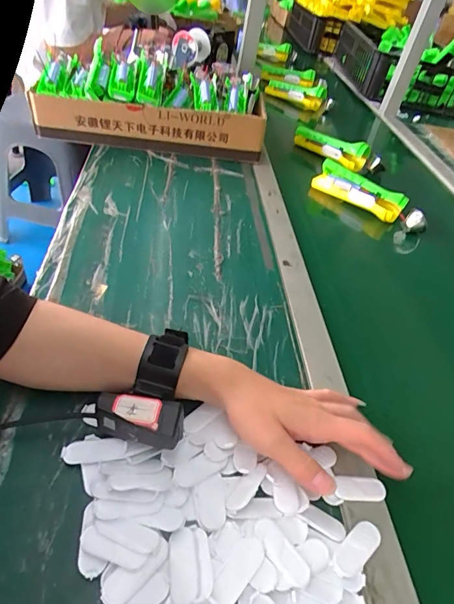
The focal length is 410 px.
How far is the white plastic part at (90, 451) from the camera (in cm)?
33.4
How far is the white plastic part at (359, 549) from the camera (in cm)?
30.7
